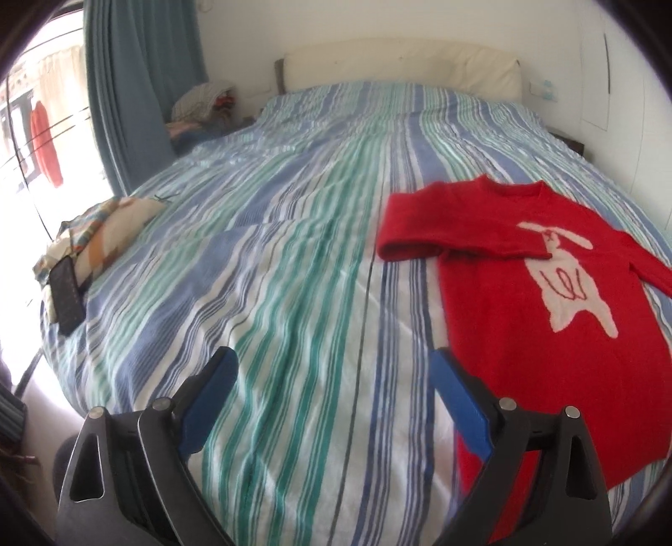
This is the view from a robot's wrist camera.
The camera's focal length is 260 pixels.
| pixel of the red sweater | (546, 303) |
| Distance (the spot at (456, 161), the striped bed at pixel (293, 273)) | 47 cm |
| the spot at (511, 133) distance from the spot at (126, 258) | 138 cm |
